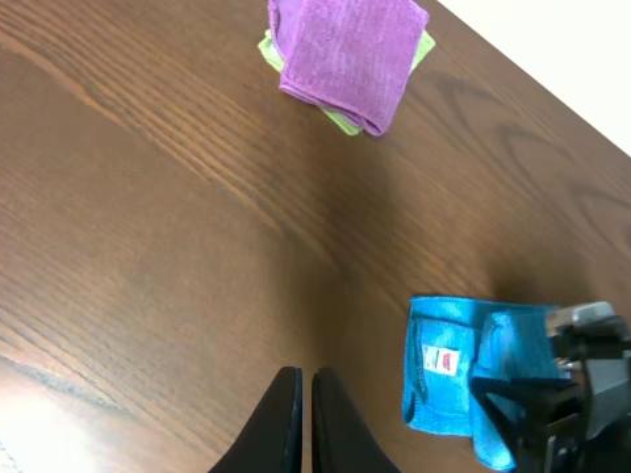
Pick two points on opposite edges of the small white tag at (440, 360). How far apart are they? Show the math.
Actual size ~ 3.1 cm
Edge pixels: (423, 358), (458, 363)
Size in the image = sqrt((458 - 423)**2 + (363 - 358)**2) = 35 px
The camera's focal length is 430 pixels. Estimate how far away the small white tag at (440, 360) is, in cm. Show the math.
Depth = focal length * actual size / size in the image = 430 * 3.1 / 35 = 38.1 cm
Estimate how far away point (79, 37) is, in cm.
36.5
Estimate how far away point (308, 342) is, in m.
0.362
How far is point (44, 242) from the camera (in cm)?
31.9
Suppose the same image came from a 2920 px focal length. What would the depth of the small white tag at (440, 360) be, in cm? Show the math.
Depth = focal length * actual size / size in the image = 2920 * 3.1 / 35 = 258.6 cm
